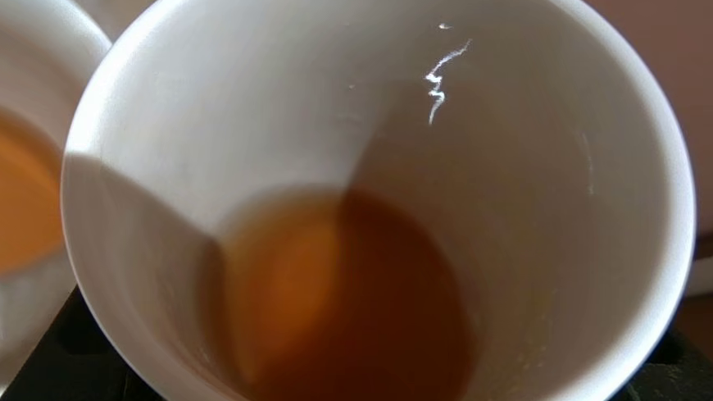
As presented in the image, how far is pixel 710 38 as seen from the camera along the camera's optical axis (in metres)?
0.305

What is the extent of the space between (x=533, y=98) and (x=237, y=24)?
0.160 ft

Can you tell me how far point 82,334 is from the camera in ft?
0.249

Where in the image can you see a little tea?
(343, 307)

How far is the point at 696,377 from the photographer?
3.02 inches

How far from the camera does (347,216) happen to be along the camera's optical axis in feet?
0.416

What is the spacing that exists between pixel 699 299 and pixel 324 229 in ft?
1.511

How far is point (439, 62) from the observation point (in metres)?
0.095

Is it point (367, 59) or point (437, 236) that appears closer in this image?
point (367, 59)

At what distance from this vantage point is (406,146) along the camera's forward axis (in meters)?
0.113

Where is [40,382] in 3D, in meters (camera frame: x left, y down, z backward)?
(0.044, 0.025, -0.068)

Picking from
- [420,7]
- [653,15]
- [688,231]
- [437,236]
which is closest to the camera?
[688,231]

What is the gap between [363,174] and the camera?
0.122 m

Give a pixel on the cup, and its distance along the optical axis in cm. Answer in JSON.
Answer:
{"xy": [375, 84], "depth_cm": 10.2}

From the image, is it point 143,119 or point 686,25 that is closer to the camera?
point 143,119

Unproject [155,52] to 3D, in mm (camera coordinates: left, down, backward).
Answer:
(28, -20, -71)

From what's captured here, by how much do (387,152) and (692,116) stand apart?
1.033 feet

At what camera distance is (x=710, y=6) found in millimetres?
291
